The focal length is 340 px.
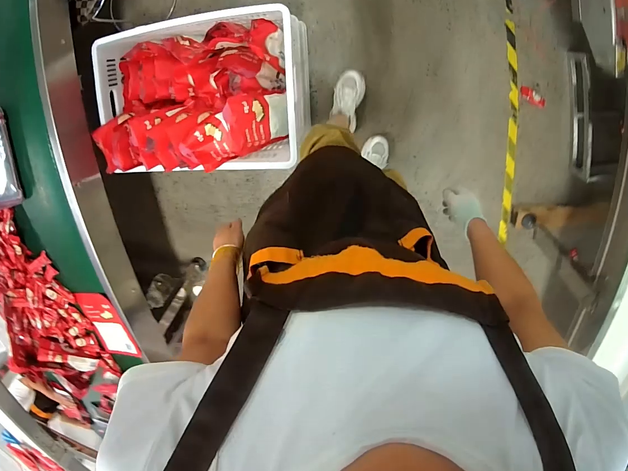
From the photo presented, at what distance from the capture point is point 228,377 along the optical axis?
0.212 m

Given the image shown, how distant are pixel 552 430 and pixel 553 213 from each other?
1499mm

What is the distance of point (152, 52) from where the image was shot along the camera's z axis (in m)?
0.960

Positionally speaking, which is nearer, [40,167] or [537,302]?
[537,302]

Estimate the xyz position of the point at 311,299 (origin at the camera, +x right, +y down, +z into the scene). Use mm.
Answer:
(-2, 49, 261)

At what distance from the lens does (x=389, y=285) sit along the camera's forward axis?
0.891 feet

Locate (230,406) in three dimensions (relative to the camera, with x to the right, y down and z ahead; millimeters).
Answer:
(-52, 111, 197)

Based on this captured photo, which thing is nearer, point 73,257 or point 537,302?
point 537,302

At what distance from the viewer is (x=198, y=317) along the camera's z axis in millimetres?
489

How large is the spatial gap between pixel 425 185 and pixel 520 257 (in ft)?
2.204

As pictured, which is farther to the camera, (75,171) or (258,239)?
(75,171)

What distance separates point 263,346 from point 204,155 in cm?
84.8

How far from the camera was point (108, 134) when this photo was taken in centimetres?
89.7

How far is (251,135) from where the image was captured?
98.5 cm

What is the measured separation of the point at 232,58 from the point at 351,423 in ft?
3.557

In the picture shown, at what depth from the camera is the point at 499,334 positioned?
23.1cm

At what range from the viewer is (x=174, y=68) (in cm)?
99.9

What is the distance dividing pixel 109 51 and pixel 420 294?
1.157 metres

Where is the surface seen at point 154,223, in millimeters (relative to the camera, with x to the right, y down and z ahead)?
(-722, -45, 1443)

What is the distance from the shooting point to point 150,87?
103.1 cm

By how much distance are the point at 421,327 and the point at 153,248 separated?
4.749 feet

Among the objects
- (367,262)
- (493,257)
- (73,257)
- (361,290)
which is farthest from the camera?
(73,257)

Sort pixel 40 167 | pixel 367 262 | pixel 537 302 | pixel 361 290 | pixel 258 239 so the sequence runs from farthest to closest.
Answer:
1. pixel 40 167
2. pixel 258 239
3. pixel 537 302
4. pixel 367 262
5. pixel 361 290
